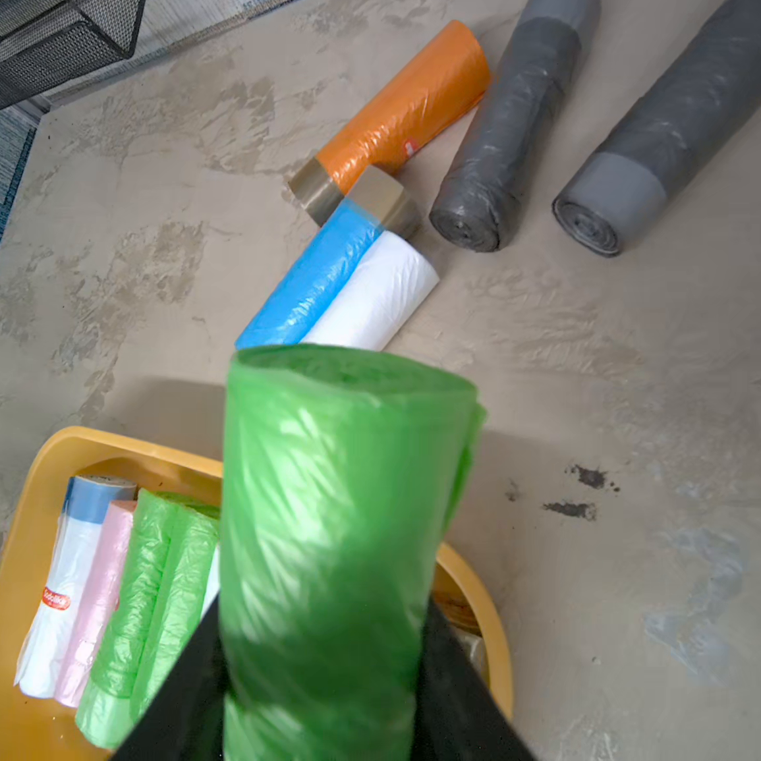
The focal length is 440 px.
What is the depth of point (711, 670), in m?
0.191
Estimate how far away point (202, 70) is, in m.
0.508
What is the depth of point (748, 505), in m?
0.198
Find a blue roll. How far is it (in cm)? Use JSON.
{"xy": [321, 271], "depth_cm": 29.8}
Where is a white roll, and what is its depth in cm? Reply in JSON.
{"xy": [391, 281], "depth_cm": 27.2}
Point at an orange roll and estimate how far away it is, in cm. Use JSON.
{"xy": [440, 84], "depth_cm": 29.5}
